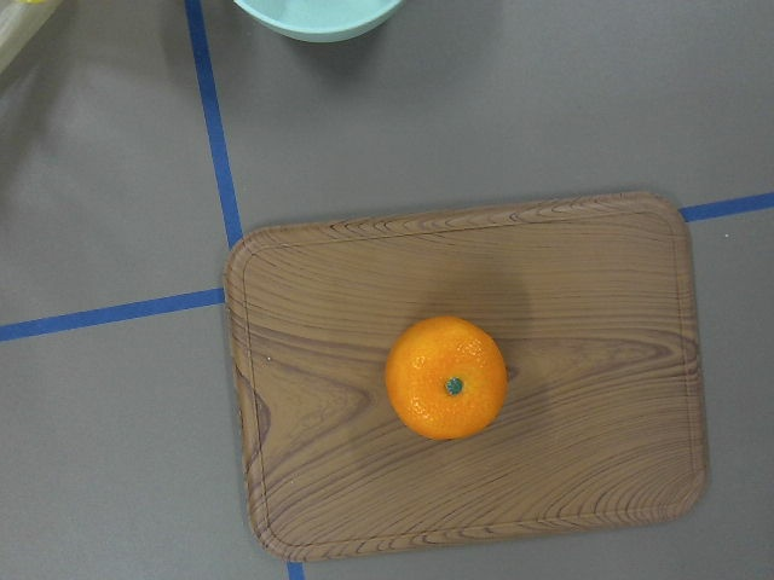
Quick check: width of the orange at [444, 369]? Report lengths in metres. about 0.067 metres
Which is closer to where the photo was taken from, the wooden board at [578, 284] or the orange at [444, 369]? the orange
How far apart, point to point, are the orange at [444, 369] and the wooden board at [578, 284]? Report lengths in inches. about 4.6 inches
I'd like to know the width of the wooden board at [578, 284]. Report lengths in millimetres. about 297 millimetres
